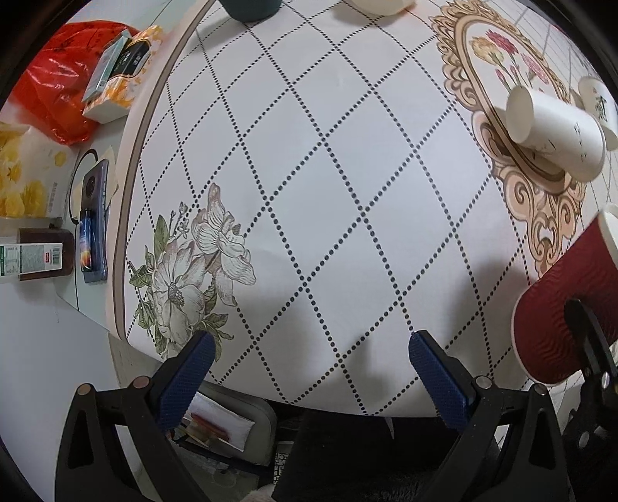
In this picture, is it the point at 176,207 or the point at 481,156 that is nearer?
the point at 481,156

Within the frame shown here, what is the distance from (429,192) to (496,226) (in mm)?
64

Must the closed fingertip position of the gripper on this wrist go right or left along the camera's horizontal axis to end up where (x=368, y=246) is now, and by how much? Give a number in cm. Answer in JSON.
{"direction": "right", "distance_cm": 4.1}

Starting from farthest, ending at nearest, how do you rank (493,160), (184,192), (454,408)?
(184,192) > (493,160) > (454,408)

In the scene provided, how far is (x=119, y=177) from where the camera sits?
0.20 meters

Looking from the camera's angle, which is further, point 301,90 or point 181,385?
point 301,90

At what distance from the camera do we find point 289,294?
0.17m

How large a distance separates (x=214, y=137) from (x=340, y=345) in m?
0.20

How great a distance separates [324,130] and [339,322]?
14.5cm

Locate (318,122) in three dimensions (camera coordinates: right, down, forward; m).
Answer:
(0.006, -0.109, 0.161)

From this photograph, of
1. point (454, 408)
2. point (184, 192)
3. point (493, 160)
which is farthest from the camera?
point (184, 192)

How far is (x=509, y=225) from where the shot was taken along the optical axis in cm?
13.9

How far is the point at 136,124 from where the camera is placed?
194 mm

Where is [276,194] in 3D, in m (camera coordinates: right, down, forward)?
(-0.025, -0.051, 0.170)

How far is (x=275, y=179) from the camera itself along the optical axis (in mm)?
169

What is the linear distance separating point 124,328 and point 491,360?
1.250ft

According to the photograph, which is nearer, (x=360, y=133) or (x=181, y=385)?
(x=181, y=385)

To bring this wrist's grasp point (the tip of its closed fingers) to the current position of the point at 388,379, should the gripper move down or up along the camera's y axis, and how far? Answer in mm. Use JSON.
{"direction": "down", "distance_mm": 57}

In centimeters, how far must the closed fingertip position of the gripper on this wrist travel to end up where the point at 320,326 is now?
4.3

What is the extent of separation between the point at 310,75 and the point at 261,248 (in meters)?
0.16

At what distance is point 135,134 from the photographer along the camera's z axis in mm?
195

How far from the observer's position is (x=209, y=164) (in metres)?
0.18

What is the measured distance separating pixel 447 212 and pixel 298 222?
0.11m

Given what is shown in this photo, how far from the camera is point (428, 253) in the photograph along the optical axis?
0.15 metres

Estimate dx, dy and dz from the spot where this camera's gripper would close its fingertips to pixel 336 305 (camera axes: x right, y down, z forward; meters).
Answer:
(0.019, -0.004, 0.037)

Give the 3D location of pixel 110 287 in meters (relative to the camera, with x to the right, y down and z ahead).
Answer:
(-0.242, 0.030, 0.211)

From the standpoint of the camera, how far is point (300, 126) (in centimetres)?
16.4
